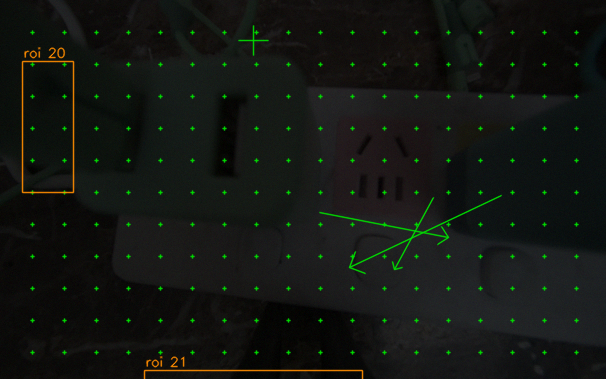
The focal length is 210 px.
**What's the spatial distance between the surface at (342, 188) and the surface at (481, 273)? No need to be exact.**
5 cm

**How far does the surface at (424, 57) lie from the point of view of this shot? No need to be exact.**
11 cm

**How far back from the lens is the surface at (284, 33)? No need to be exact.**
12 cm

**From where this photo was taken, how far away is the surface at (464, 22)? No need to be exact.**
11 cm

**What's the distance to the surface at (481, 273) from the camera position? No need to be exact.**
7 cm

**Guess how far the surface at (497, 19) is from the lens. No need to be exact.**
11 cm

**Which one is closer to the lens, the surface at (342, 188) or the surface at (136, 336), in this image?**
the surface at (342, 188)

